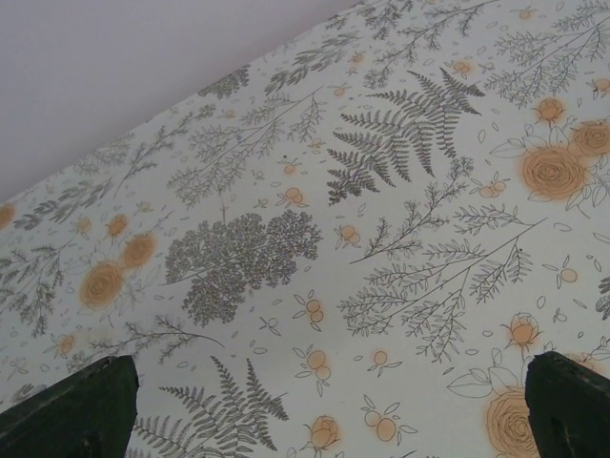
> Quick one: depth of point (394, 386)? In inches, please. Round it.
10in
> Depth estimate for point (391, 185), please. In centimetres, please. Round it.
32cm
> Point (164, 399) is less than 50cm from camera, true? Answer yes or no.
yes
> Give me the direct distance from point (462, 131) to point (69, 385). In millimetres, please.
314mm
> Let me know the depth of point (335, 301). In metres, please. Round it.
0.29m
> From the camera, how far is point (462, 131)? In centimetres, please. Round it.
32cm
